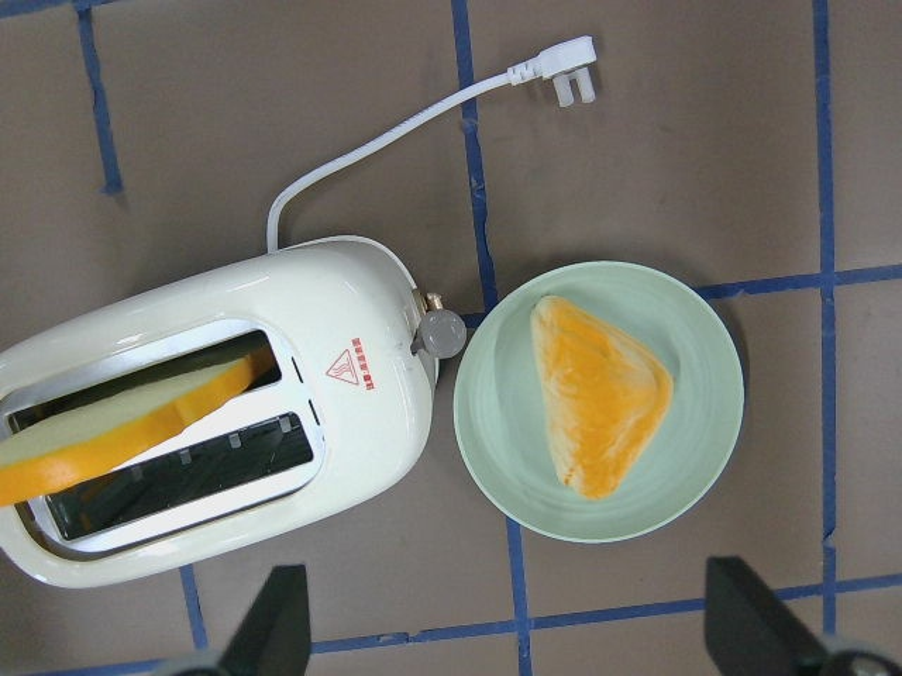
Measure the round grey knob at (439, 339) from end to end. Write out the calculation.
Real size ≈ 2.3 cm
Edges: (434, 356), (449, 311)
Apparent size = √((449 − 434)² + (356 − 311)²) = 47 px
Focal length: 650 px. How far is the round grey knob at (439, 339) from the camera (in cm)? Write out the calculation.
Depth = focal length × real size ÷ apparent size = 650 × 2.3 ÷ 47 = 31.8 cm
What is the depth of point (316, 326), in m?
0.291
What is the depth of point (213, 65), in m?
0.419
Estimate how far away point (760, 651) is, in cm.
11.9
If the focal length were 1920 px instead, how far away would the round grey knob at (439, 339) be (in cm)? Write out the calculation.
Depth = focal length × real size ÷ apparent size = 1920 × 2.3 ÷ 47 = 94.0 cm
